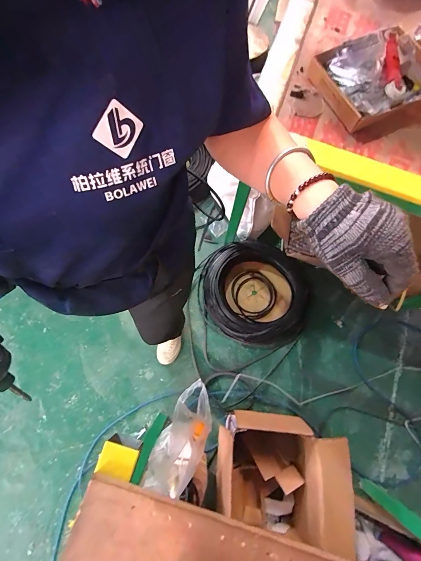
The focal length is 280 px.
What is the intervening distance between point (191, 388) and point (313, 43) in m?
0.916

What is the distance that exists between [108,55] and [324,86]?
0.677 meters

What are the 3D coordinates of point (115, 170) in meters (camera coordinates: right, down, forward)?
(-0.062, -0.072, 0.186)

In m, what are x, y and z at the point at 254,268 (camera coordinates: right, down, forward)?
(0.200, -0.054, 1.284)

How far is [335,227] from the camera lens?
247mm

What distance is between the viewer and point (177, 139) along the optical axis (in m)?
0.199

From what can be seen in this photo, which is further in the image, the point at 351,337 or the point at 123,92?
the point at 351,337

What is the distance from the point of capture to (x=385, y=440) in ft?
3.762

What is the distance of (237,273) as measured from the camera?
1.281 m

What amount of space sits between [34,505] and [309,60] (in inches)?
64.58

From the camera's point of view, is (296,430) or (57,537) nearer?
(296,430)

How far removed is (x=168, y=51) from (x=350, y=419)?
136.0 centimetres

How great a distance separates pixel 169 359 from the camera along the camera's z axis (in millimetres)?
1190

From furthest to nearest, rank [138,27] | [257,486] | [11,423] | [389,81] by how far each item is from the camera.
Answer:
[11,423], [257,486], [389,81], [138,27]

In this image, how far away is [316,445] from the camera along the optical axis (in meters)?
0.889

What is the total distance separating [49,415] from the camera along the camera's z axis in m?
1.130

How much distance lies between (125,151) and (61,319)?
1245 millimetres

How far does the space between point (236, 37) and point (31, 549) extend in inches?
59.80

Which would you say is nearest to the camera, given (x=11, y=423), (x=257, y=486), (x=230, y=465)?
(x=230, y=465)

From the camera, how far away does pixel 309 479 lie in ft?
2.968

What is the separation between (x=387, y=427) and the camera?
3.805 feet

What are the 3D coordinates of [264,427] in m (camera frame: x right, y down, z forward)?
(0.176, 0.484, 0.931)

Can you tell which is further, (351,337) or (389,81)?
(351,337)
